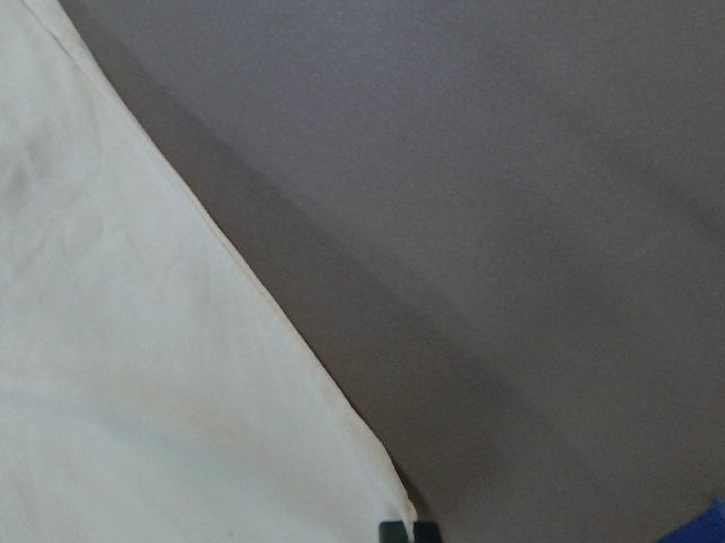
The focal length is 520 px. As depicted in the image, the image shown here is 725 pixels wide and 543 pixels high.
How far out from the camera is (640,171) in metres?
0.17

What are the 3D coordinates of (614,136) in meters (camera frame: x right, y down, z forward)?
(0.084, -0.045, 0.176)

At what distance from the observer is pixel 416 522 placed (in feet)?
0.49

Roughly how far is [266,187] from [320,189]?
2.3cm

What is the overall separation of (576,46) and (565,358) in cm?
10.7

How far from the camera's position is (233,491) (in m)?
0.19

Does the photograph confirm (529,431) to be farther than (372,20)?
No

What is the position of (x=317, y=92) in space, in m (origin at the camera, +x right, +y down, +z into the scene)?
(-0.018, -0.070, 0.206)

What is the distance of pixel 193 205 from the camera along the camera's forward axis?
216mm

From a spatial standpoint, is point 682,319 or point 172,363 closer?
point 682,319

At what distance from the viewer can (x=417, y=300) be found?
0.19 meters

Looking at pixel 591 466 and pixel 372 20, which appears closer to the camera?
pixel 591 466

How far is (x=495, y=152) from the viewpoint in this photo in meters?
0.19

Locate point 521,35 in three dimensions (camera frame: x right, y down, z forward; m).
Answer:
(0.056, -0.084, 0.187)

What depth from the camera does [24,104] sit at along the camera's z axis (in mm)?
242

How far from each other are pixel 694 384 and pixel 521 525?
0.07 m

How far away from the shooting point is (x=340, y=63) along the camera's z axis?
0.20 meters

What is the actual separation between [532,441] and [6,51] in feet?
0.94

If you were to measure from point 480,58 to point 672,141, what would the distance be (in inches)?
2.79

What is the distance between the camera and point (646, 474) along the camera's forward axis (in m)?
0.17

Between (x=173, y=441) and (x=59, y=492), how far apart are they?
63mm
